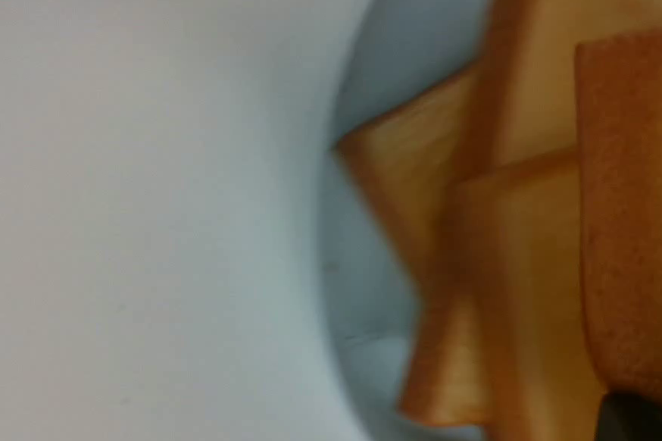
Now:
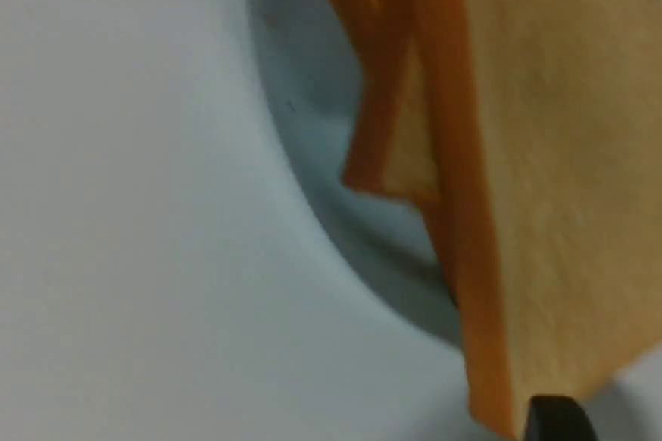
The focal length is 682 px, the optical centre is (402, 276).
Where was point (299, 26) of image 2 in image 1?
[352, 264]
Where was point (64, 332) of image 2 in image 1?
out of view
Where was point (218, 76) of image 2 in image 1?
[283, 321]
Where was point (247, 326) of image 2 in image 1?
out of view
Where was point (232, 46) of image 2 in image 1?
[293, 292]
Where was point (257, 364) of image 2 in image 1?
out of view
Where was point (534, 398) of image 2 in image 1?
on the gripper
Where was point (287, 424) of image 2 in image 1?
out of view
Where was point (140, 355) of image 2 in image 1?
out of view
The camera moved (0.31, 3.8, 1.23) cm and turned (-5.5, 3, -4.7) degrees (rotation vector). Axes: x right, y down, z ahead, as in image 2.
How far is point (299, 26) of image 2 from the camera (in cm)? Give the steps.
Same point in image 1: (352, 264)
Lens distortion: small
Without the rotation = (352, 264) rotated by (5.5, -3, 4.7) degrees = (319, 192)
Parallax in y = 192 - 26 = 166 px
Pixels from centre = 192 - 276 = -84 px
Depth = (focal length × move down - pixels from centre × move ahead) / parallax = (682 × 3.8 - (-84) × 1.23) / 166 = (2591.6 - (-103.32)) / 166 = 2694.92 / 166 = 16.2 cm
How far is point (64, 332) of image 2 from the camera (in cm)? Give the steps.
Same point in image 1: out of view, so can't triangulate
Estimated depth ≈ 14.6 cm
